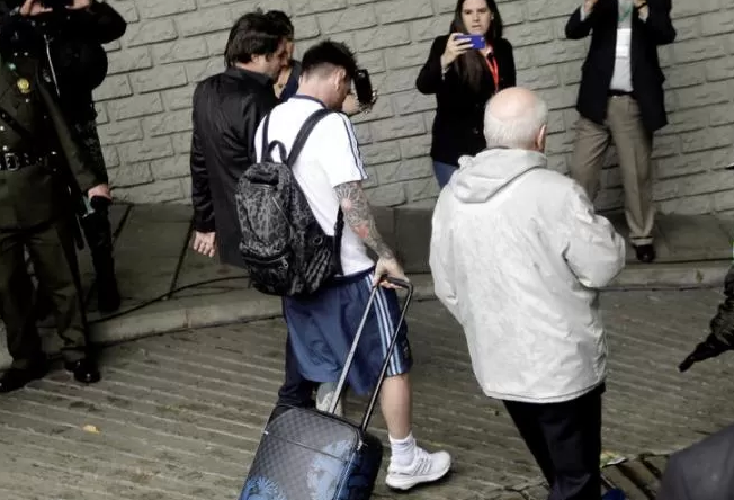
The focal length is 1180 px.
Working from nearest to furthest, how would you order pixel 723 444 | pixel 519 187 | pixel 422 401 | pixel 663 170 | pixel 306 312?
pixel 723 444, pixel 519 187, pixel 306 312, pixel 422 401, pixel 663 170

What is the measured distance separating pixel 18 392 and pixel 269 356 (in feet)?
4.11

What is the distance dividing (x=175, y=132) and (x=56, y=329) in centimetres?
211

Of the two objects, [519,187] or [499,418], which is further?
[499,418]

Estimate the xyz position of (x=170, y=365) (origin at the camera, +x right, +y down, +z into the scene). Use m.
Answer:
(-1.01, 0.60, 6.14)

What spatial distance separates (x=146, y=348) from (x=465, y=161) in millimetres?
3027

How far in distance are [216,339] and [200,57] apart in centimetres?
217

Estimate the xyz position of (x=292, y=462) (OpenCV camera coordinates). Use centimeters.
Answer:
(-26, 75, 419)

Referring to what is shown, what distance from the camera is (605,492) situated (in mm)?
4644

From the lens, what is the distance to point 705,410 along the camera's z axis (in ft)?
18.1

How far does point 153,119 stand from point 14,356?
2370 mm

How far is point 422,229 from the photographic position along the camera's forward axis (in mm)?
7800

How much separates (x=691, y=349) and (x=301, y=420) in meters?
2.73

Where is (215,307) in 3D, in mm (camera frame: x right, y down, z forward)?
(-838, 322, 6585)

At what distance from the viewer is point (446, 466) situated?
492 centimetres

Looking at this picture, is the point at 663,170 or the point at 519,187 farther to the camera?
the point at 663,170

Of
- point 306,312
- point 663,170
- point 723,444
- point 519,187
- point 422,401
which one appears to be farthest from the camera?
point 663,170

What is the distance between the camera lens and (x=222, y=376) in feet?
19.7

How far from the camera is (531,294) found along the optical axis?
12.1ft

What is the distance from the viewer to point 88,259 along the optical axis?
24.0ft

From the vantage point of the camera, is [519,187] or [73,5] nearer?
[519,187]

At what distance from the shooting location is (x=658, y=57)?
7210mm

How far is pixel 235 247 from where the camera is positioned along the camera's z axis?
5.17 m
